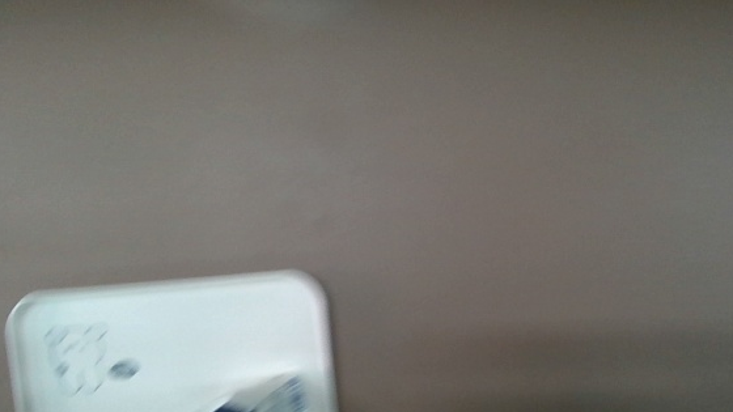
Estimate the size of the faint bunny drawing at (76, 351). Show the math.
Actual size ≈ 6.1 cm
Opposite edges: (75, 326), (79, 390)
Apparent size = √((79 − 75)² + (390 − 326)²) = 64 px
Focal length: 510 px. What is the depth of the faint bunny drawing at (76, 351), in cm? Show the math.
Distance = focal length × actual size ÷ apparent size = 510 × 6.1 ÷ 64 = 48.6 cm
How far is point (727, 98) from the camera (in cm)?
41.0
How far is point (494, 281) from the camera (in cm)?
43.6
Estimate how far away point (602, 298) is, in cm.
42.7
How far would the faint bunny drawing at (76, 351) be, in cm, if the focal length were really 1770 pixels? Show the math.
Distance = focal length × actual size ÷ apparent size = 1770 × 6.1 ÷ 64 = 168.7 cm
